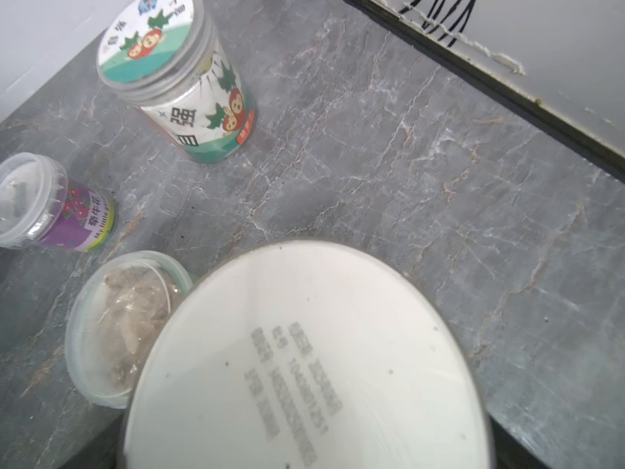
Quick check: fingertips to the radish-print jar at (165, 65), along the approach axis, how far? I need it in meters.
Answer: 0.126 meters
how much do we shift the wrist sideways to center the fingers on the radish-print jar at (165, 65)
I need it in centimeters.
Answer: 8.7 centimeters left
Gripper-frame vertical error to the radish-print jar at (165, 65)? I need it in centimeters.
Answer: 10.2 centimeters up
